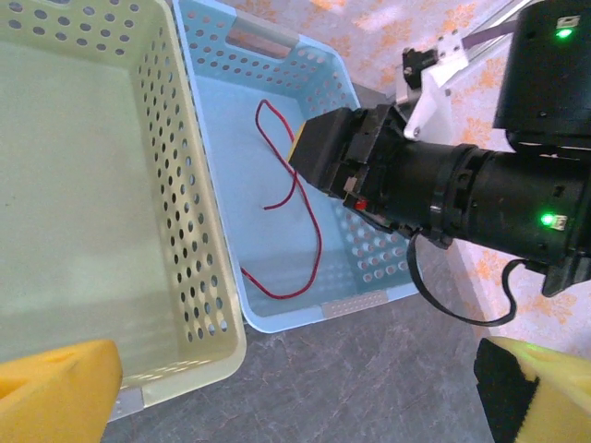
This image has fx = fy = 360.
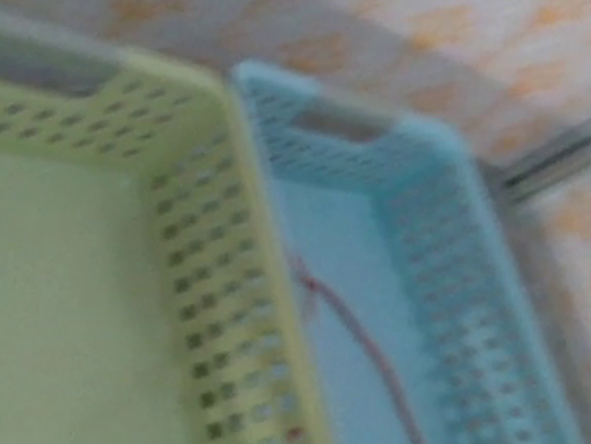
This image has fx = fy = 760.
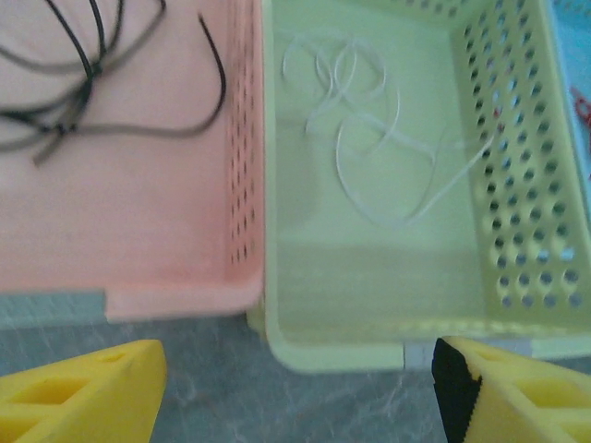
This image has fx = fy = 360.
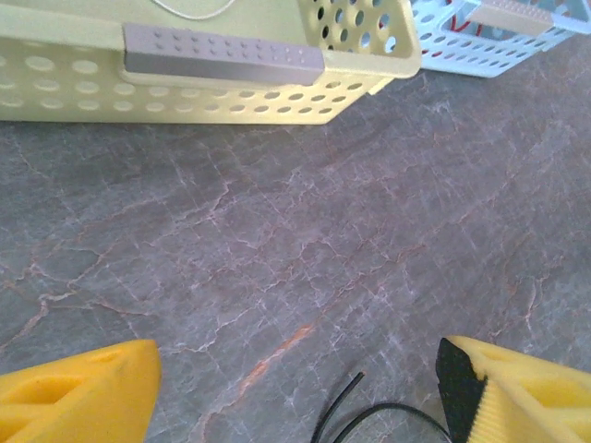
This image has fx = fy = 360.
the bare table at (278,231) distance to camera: 22.0 centimetres
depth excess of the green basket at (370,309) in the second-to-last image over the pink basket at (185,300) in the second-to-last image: 11.0 centimetres
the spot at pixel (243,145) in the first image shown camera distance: 39.4 centimetres
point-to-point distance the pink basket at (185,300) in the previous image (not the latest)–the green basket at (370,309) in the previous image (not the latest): 15.0 centimetres
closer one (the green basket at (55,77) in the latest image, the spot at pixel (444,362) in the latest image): the spot at pixel (444,362) in the latest image
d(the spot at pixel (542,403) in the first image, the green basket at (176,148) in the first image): 26.5 centimetres
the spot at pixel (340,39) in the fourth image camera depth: 23.4 centimetres
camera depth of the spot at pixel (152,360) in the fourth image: 9.2 centimetres
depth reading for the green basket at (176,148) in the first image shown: 27.7 centimetres
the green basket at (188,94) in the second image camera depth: 36.8 centimetres
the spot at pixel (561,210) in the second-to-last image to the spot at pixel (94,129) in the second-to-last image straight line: 30.6 centimetres
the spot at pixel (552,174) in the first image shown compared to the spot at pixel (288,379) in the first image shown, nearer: the spot at pixel (552,174) in the first image shown
